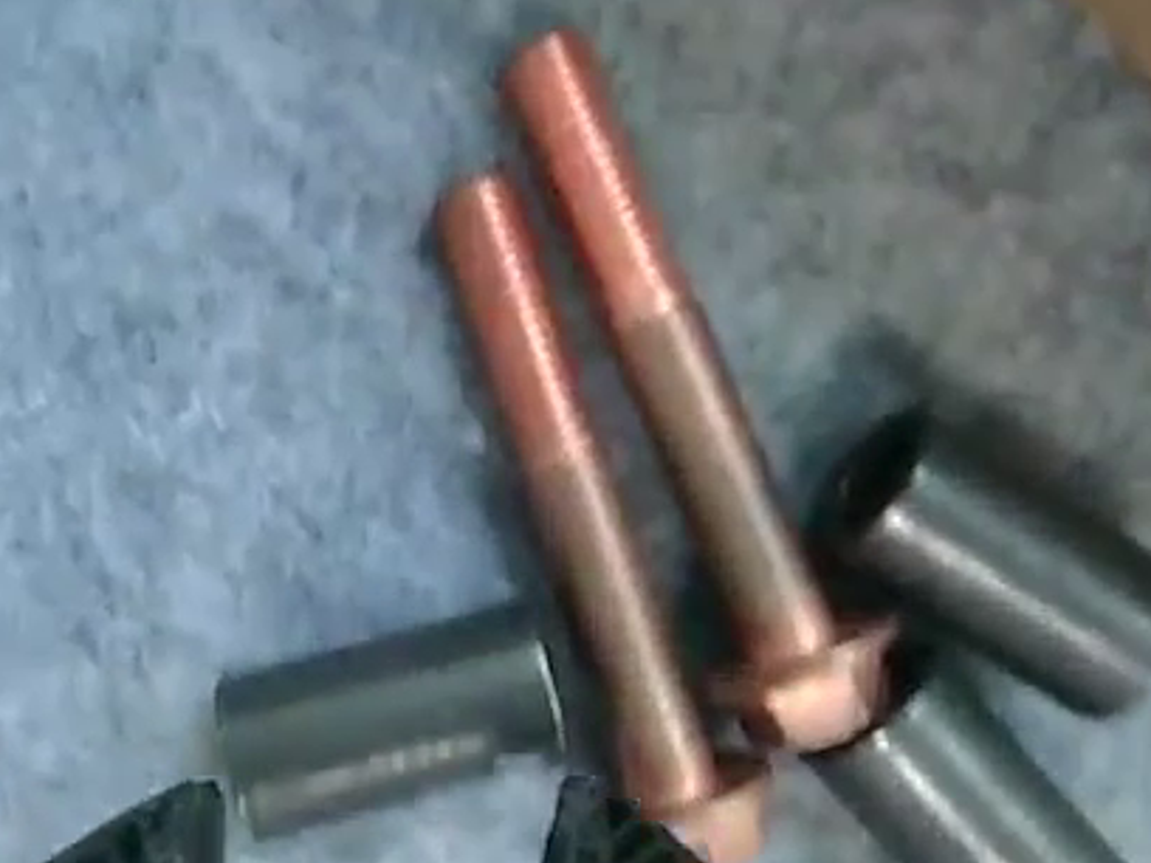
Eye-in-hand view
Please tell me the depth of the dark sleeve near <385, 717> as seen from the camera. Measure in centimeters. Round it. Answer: 14 cm
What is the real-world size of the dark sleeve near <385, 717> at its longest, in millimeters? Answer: 39 mm
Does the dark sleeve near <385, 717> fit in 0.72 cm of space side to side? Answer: No
